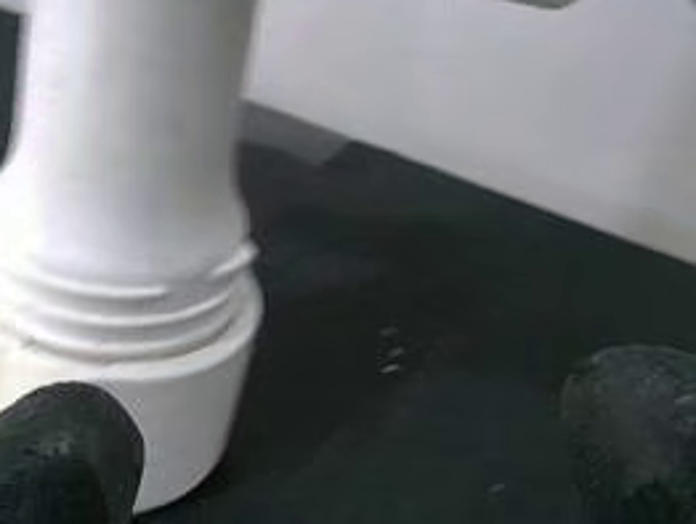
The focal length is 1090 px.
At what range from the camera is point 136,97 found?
0.190 meters

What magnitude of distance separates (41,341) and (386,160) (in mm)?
240

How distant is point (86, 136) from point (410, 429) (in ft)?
0.424

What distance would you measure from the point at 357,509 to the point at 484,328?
9.8 centimetres

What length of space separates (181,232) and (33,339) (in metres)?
0.035

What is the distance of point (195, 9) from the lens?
0.601ft

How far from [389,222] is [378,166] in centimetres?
4.1

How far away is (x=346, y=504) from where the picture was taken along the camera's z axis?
0.836 ft

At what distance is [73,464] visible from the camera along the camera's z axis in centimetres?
8.4

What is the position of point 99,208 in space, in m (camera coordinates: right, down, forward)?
(-0.046, -0.010, 0.199)

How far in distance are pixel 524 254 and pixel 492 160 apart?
72 mm

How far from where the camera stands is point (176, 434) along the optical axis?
8.79 inches

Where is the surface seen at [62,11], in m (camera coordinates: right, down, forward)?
(-0.049, -0.043, 0.184)

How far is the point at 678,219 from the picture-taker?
0.427 metres

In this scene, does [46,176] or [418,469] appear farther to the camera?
[418,469]

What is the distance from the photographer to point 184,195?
0.205 meters

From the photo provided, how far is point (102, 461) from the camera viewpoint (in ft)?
0.294

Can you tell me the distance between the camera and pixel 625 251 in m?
0.397

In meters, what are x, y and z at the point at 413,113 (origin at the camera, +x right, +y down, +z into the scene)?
(0.026, -0.060, 0.446)
